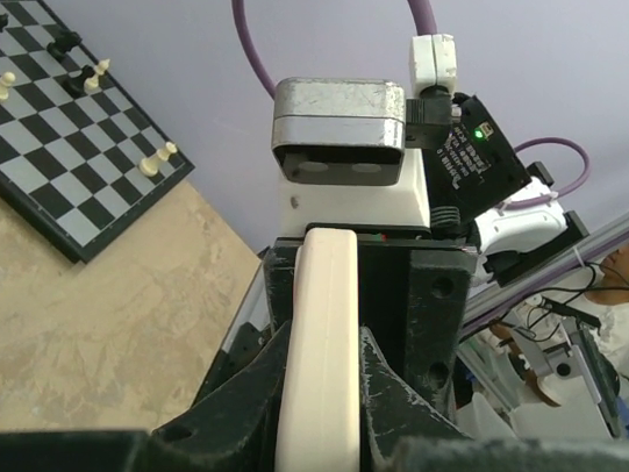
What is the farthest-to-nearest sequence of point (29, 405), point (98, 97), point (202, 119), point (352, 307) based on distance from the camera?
point (202, 119)
point (98, 97)
point (29, 405)
point (352, 307)

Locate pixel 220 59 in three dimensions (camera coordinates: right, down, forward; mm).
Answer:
(-136, -257, 750)

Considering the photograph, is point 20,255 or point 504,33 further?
point 504,33

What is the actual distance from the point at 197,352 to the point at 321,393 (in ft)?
1.827

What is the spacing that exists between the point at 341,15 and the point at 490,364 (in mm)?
1142

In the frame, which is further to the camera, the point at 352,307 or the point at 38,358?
the point at 38,358

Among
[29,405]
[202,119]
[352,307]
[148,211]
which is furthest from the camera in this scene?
[202,119]

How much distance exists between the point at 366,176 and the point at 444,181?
0.088 m

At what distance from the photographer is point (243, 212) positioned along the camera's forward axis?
84.5 cm

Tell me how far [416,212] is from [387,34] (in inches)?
23.19

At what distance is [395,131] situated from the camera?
15.4 centimetres

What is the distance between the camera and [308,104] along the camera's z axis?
6.13 inches

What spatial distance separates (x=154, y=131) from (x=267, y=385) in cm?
73.7

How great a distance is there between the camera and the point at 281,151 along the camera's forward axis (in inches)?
6.36

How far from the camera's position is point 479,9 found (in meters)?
0.675

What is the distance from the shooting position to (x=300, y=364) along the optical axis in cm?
8.3

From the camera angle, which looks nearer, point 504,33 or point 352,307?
point 352,307

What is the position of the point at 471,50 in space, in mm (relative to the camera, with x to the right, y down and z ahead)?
(223, -262, 696)

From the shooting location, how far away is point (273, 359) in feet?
0.358

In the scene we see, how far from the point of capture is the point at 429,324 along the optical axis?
0.178 m

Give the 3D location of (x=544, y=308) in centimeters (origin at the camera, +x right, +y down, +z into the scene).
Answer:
(40.6, 12.8, 84.6)

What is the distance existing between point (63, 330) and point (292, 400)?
1.539 feet

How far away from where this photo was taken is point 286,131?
0.156m
